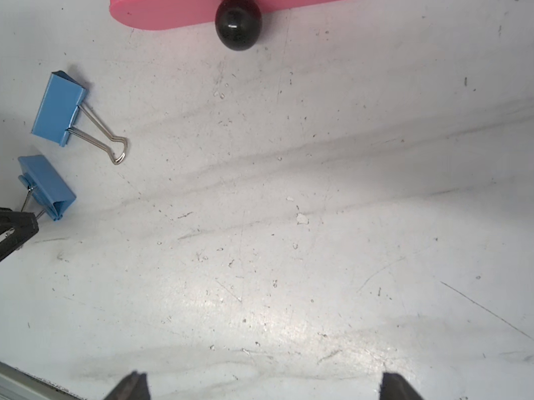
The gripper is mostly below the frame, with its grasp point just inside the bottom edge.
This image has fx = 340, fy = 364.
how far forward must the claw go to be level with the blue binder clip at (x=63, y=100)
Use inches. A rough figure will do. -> Around 8 in
